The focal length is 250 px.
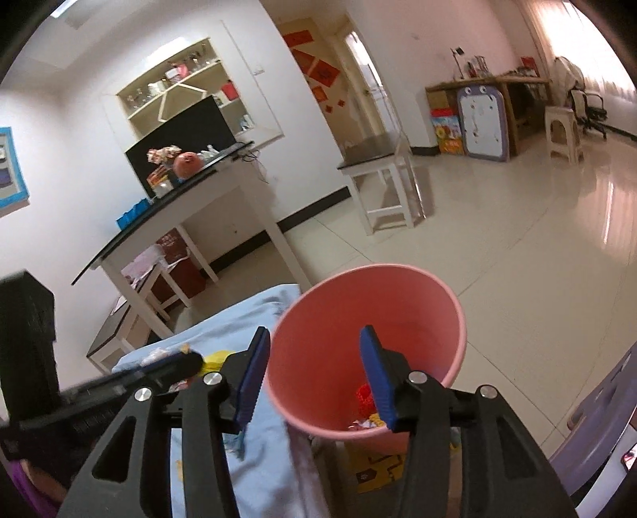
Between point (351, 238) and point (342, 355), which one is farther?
point (351, 238)

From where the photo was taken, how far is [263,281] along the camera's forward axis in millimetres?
1559

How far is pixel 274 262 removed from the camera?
1.690m

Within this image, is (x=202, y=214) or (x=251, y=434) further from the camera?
(x=202, y=214)

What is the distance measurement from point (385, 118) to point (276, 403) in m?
3.382

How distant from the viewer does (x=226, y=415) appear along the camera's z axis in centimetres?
6.3

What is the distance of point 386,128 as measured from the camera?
280.4 centimetres

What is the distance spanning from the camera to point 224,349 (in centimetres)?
36.3

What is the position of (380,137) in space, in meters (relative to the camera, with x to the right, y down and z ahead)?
(0.468, -0.983, 1.583)

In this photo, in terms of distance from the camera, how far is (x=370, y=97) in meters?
2.647

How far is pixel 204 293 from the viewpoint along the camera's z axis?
1791 mm

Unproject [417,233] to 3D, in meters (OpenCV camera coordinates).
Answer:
(0.556, -0.203, 1.265)

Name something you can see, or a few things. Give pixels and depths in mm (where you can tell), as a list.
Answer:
- white table (186, 206): 688 mm
- purple stool (597, 418)

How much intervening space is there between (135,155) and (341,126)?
8.534 ft

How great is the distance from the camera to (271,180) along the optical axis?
1.859 metres

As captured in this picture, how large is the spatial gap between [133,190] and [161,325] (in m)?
1.344

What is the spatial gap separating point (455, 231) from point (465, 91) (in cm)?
157.8

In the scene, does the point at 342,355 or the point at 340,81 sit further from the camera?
the point at 340,81
